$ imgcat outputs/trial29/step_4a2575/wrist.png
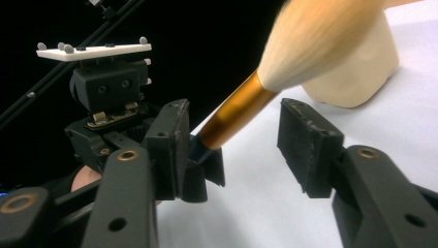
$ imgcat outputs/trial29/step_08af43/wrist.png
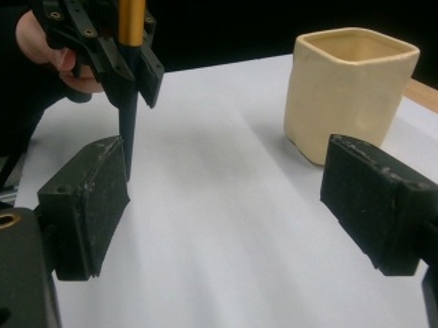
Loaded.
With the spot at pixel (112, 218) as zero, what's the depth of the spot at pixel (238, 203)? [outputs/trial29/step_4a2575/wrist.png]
roughly 22 centimeters
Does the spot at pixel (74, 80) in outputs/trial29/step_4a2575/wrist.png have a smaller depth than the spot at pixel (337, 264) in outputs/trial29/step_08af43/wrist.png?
yes
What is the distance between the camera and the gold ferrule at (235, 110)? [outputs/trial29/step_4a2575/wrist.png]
roughly 9 centimeters
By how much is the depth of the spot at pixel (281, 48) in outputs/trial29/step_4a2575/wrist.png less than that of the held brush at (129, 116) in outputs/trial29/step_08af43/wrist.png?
10 centimeters
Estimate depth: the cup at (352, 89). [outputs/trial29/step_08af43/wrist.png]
roughly 25 centimeters
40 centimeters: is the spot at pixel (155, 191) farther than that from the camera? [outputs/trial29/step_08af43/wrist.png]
no
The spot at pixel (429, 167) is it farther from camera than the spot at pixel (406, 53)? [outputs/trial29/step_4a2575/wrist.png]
no
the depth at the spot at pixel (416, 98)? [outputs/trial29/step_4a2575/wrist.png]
roughly 21 centimeters
